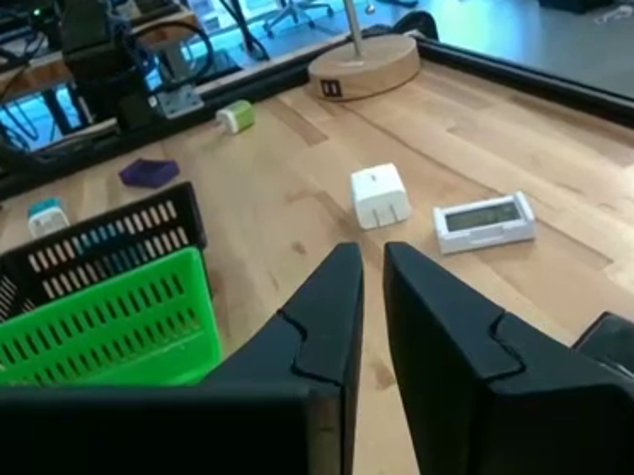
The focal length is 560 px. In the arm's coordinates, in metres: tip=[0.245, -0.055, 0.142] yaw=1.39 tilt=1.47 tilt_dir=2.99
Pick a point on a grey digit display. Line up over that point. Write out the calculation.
Grey digit display: pixel (501, 213)
Where the gripper would land: below the picture
Error right in the picture ≈ 0.063 m
Error up in the picture ≈ 0.226 m
Picture right, in the arm's axes = (cos(yaw), sin(yaw)) = (cos(1.39), sin(1.39)) = (0.180, 0.984)
Picture up, in the arm's axes = (-sin(yaw), cos(yaw)) = (-0.984, 0.180)
Move = error right × picture right + error up × picture up = 0.063 × (0.180, 0.984) + 0.226 × (-0.984, 0.180) = (-0.211, 0.103) m
Target = tip + move = (0.245, -0.055) + (-0.211, 0.103) = (0.034, 0.048) m
Distance to move = √((-0.211)² + 0.103²) = 0.235 m
Lined up before moving (within 0.02 m)? 0.235 ≥ 0.02, so no
